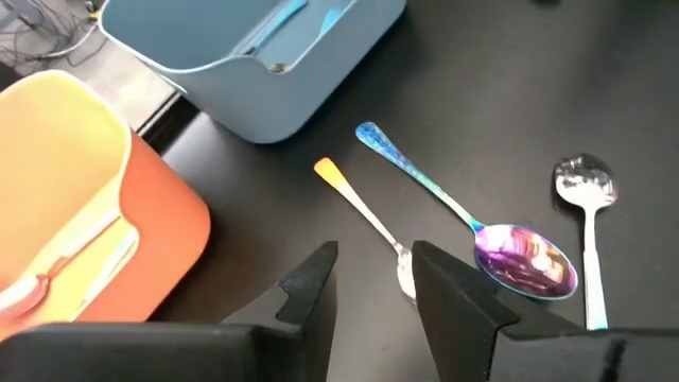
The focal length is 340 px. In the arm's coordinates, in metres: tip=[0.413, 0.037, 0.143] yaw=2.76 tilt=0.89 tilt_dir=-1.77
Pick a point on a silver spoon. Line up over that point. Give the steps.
Silver spoon: pixel (586, 185)
Going straight down, the gripper lands at: (406, 326)
Offset right in the picture ~ 0.134 m
Offset up in the picture ~ 0.086 m
Picture right, in the arm's axes = (cos(yaw), sin(yaw)) = (cos(2.76), sin(2.76)) = (-0.928, 0.372)
Picture up, in the arm's axes = (-sin(yaw), cos(yaw)) = (-0.372, -0.928)
Move = offset right * picture right + offset up * picture up = 0.134 * (-0.928, 0.372) + 0.086 * (-0.372, -0.928) = (-0.156, -0.030) m
New position = tip + move = (0.413, 0.037) + (-0.156, -0.030) = (0.257, 0.007) m
Distance to move = sqrt((-0.156)**2 + (-0.030)**2) = 0.159 m
Already lined up (within 0.02 m)? 0.159 >= 0.02, so no
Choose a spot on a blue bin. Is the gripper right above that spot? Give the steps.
Blue bin: pixel (189, 37)
Going straight down, the gripper lands at: (406, 326)
Offset right in the picture ~ -0.198 m
Offset up in the picture ~ 0.287 m
Picture right, in the arm's axes = (cos(yaw), sin(yaw)) = (cos(2.76), sin(2.76)) = (-0.928, 0.372)
Picture up, in the arm's axes = (-sin(yaw), cos(yaw)) = (-0.372, -0.928)
Move = offset right * picture right + offset up * picture up = -0.198 * (-0.928, 0.372) + 0.287 * (-0.372, -0.928) = (0.077, -0.340) m
New position = tip + move = (0.413, 0.037) + (0.077, -0.340) = (0.490, -0.303) m
Distance to move = sqrt(0.077**2 + (-0.340)**2) = 0.349 m
Lined up (within 0.02 m)? 0.349 >= 0.02, so no
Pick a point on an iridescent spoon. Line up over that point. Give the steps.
Iridescent spoon: pixel (522, 260)
Going straight down, the gripper lands at: (406, 326)
Offset right in the picture ~ 0.076 m
Offset up in the picture ~ 0.031 m
Picture right, in the arm's axes = (cos(yaw), sin(yaw)) = (cos(2.76), sin(2.76)) = (-0.928, 0.372)
Picture up, in the arm's axes = (-sin(yaw), cos(yaw)) = (-0.372, -0.928)
Move = offset right * picture right + offset up * picture up = 0.076 * (-0.928, 0.372) + 0.031 * (-0.372, -0.928) = (-0.082, 0.000) m
New position = tip + move = (0.413, 0.037) + (-0.082, 0.000) = (0.331, 0.037) m
Distance to move = sqrt((-0.082)**2 + 0.000**2) = 0.082 m
Already lined up (within 0.02 m)? 0.082 >= 0.02, so no
